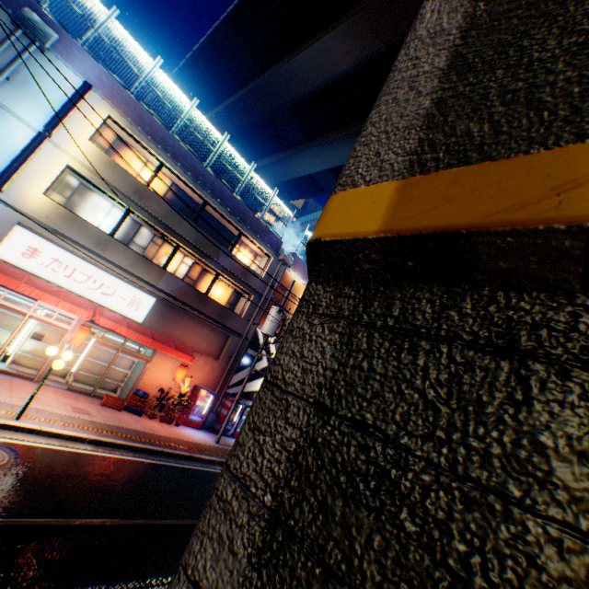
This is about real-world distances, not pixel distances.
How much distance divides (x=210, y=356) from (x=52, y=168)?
38.0ft

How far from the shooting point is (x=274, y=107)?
25000 mm

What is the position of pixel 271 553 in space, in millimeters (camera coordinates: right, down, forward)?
(-81, 899, 1021)

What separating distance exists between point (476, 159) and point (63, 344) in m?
15.9

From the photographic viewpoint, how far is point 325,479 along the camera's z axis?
1.04 meters

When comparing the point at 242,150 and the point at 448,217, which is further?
the point at 242,150

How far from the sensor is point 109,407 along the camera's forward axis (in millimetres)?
13219

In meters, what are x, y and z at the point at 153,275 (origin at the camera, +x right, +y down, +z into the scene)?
(-7.13, -0.95, 14.87)

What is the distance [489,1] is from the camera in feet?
5.53

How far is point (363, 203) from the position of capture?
4.83 ft

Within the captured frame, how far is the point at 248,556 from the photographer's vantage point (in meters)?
1.07

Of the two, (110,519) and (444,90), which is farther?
(110,519)

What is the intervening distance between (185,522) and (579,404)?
3891mm

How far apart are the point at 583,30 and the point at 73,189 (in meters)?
16.7

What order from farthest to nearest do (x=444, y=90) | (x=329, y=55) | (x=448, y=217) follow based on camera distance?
(x=329, y=55), (x=444, y=90), (x=448, y=217)

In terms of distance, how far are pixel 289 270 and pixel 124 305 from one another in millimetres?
10730

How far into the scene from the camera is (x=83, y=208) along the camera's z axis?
1350 centimetres

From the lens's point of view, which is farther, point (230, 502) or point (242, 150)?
point (242, 150)

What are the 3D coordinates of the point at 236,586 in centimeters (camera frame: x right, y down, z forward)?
(-20, 103, 104)

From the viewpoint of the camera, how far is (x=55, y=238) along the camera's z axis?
39.8 feet

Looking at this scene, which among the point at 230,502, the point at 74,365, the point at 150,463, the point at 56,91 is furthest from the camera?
the point at 74,365

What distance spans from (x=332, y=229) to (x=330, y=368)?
703 millimetres

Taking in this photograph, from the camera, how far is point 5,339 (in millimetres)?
12703
